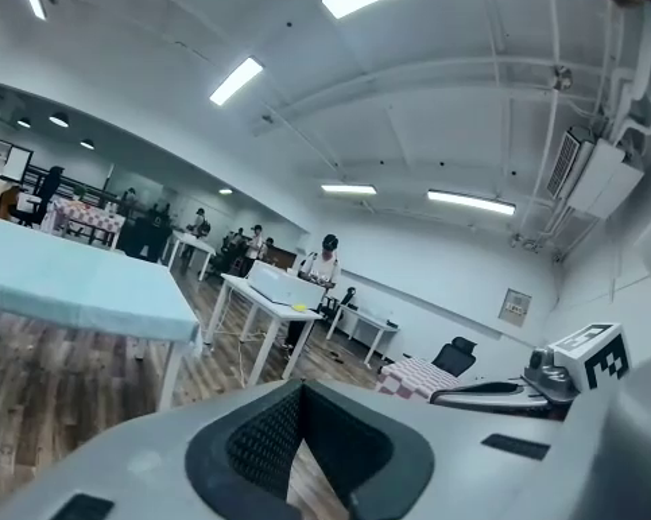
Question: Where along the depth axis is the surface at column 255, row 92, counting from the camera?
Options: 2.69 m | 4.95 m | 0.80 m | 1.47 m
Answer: 2.69 m

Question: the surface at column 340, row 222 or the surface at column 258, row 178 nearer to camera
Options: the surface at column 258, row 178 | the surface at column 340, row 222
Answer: the surface at column 258, row 178

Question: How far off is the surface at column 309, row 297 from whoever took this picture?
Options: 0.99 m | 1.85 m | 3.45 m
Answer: 1.85 m

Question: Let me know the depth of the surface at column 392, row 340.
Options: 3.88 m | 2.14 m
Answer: 3.88 m

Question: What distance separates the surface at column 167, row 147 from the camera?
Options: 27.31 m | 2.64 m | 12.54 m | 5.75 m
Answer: 2.64 m

